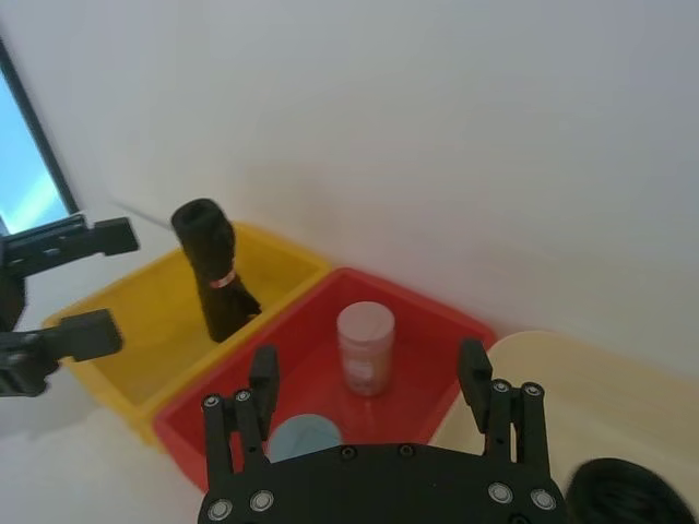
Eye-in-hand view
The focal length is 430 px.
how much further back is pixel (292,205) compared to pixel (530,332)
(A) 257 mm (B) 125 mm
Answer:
B
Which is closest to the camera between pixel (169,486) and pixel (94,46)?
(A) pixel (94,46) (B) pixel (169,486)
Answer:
B
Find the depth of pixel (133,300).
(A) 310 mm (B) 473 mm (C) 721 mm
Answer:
B
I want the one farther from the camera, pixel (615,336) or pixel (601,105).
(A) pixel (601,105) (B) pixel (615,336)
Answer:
B
